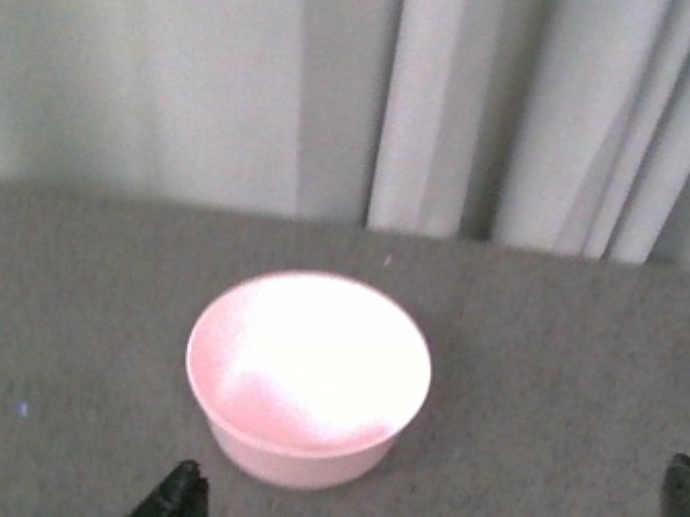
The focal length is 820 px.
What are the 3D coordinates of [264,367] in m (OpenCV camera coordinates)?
(-0.044, 0.060, 0.448)

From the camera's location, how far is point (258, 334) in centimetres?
44.5

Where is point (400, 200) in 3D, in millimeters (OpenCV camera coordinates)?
(37, -38, 544)

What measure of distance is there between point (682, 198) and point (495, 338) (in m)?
0.179

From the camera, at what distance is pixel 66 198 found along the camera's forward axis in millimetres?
550

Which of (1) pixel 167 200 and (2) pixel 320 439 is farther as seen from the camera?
(1) pixel 167 200

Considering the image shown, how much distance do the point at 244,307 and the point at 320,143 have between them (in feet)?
0.451

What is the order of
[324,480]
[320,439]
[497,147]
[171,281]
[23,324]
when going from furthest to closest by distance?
[497,147]
[171,281]
[23,324]
[320,439]
[324,480]

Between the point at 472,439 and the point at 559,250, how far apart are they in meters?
0.182

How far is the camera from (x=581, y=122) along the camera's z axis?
490 millimetres

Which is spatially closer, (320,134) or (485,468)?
(485,468)

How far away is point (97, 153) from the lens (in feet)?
1.838

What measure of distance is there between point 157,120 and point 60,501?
0.255 m

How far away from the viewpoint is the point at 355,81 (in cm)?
49.8

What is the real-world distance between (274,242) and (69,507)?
8.76 inches

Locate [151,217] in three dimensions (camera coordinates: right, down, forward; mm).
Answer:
(-127, -27, 547)

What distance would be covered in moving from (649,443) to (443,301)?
0.488ft

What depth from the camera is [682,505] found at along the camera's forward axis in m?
0.093

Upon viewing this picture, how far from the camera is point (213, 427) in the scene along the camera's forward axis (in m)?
0.386

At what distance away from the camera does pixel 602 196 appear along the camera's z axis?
0.530m

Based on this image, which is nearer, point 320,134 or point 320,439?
point 320,439

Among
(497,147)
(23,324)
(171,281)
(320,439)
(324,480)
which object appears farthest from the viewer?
(497,147)

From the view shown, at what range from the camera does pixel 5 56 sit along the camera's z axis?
1.682 ft
